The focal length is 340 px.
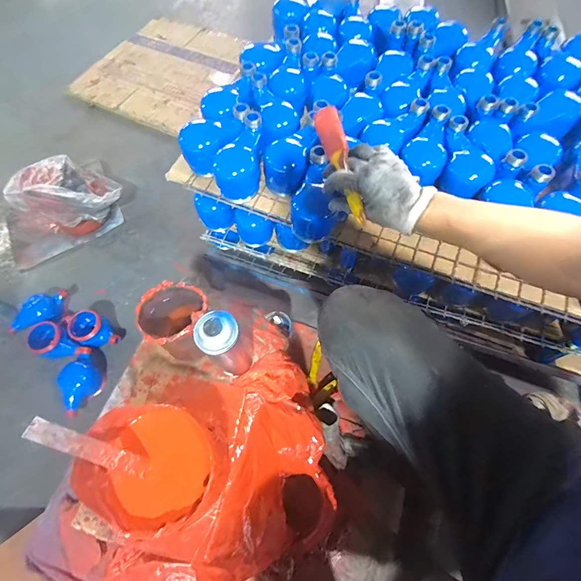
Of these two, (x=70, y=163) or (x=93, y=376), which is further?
(x=70, y=163)

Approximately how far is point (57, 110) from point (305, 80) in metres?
1.34

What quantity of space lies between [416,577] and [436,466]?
43.2cm

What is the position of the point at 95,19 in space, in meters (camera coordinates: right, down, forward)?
(-1.023, -1.425, 1.770)

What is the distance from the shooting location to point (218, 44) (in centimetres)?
141.7

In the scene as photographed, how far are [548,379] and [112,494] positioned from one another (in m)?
0.86

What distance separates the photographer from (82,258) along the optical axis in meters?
1.07

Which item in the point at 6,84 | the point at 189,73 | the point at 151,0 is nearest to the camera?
the point at 189,73

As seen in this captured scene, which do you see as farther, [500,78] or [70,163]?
[70,163]

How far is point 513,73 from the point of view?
28.72 inches

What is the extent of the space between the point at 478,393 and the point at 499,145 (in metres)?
0.48

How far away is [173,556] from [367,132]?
2.625ft

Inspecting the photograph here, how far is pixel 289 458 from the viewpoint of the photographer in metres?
0.65

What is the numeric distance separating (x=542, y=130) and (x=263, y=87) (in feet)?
1.81

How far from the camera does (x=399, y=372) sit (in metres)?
0.43

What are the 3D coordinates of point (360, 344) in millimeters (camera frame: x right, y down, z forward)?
(93, 71, 443)

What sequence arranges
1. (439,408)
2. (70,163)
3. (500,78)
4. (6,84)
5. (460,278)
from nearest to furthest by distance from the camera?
1. (439,408)
2. (460,278)
3. (500,78)
4. (70,163)
5. (6,84)

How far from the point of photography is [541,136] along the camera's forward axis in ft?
2.11

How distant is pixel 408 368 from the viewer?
425 millimetres

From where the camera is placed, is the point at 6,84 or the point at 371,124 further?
the point at 6,84

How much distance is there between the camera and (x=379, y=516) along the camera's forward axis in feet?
2.35

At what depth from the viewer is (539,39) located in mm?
741

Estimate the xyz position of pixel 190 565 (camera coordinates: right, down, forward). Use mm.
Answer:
(-146, 400, 491)
